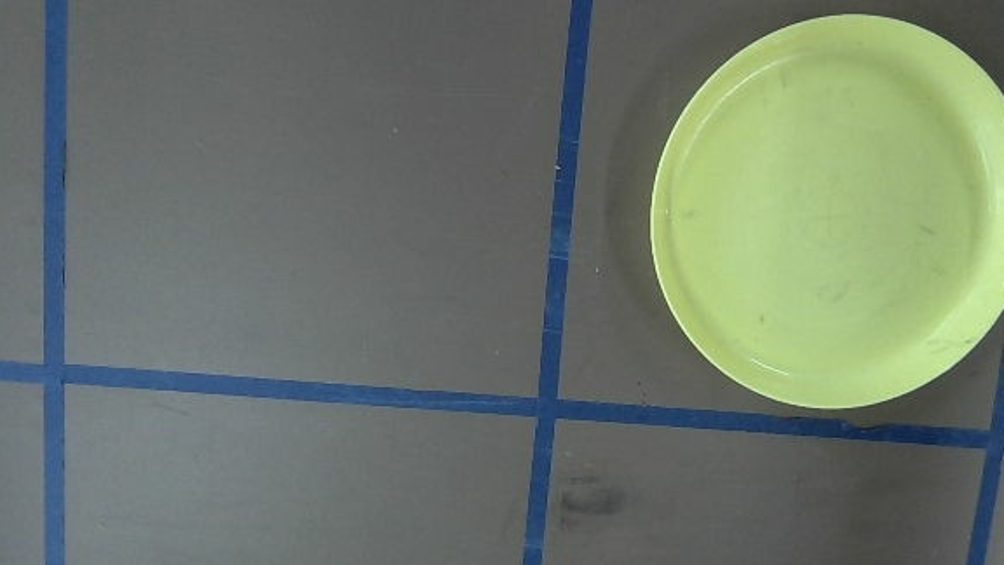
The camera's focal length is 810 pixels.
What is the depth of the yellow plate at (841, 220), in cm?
38.3
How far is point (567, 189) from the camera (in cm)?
39.0
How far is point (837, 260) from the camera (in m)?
0.40
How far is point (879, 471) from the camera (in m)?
0.42
